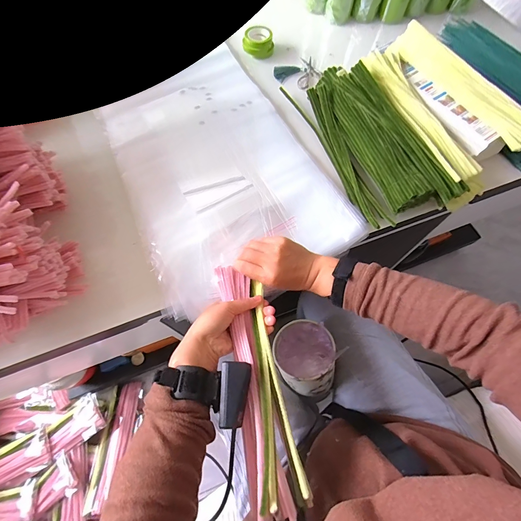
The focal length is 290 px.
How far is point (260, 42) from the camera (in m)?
0.635
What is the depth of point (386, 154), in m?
0.479
